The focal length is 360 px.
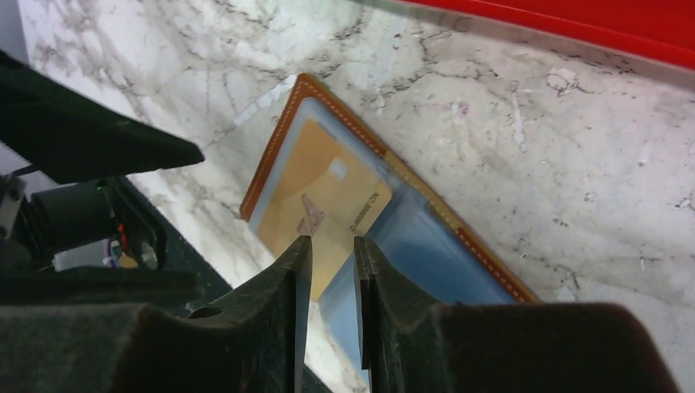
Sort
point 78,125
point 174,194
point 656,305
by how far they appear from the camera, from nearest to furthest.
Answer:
point 656,305
point 78,125
point 174,194

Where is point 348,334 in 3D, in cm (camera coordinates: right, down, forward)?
(-0.1, 7.2, 18.8)

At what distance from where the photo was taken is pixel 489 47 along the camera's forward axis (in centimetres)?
11.9

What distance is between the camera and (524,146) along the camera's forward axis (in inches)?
4.74

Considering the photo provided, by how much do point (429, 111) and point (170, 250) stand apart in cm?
28.9

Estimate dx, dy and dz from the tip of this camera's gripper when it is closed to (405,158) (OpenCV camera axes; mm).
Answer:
(30, -35, 1)

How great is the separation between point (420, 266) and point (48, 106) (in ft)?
0.53

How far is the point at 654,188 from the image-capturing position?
0.334 ft

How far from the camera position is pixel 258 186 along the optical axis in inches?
7.91

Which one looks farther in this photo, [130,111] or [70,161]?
[130,111]

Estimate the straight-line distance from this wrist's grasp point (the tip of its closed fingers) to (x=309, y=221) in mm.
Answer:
35

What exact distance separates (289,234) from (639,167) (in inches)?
5.93

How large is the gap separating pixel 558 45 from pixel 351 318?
0.15 meters

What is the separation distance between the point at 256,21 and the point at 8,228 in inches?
5.90

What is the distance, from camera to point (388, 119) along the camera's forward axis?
0.494 feet

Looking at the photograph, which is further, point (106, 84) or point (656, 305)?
point (106, 84)

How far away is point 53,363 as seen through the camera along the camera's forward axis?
3.0cm

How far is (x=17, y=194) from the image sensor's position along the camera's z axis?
169 millimetres

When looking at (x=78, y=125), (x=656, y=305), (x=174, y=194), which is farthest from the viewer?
(x=174, y=194)

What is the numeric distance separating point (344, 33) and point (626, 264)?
0.14 m

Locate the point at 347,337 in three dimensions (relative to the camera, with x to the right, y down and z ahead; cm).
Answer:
(-0.2, 7.4, 19.0)

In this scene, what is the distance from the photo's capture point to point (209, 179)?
0.832 feet

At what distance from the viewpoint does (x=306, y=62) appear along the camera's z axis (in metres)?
0.17

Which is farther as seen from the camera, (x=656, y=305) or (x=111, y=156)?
(x=111, y=156)

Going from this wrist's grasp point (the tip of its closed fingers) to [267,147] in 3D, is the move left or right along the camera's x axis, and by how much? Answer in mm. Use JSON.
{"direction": "left", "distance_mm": 38}

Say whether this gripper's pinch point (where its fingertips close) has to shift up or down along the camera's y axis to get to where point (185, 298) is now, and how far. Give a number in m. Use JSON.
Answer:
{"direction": "down", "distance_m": 0.022}

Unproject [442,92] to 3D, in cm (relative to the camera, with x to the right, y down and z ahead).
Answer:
(3.5, -4.0, 13.3)
